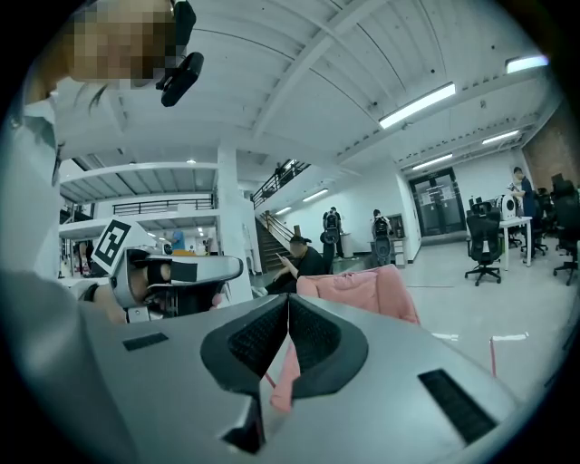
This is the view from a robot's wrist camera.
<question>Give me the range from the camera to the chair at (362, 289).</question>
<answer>Depth: 70.6 centimetres.</answer>
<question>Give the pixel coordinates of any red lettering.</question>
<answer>I can't find the red lettering in this picture.</answer>
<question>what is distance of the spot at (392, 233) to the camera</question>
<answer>Close to 286.0 centimetres.</answer>
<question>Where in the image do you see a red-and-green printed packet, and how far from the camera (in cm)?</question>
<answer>I don't see a red-and-green printed packet.</answer>
